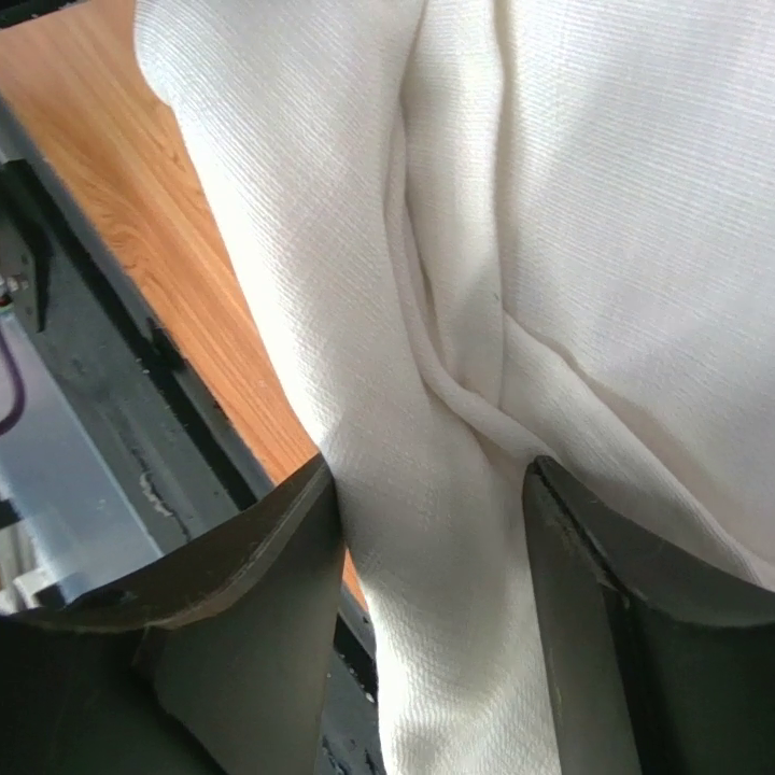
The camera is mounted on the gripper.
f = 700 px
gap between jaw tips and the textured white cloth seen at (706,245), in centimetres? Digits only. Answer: 7.0
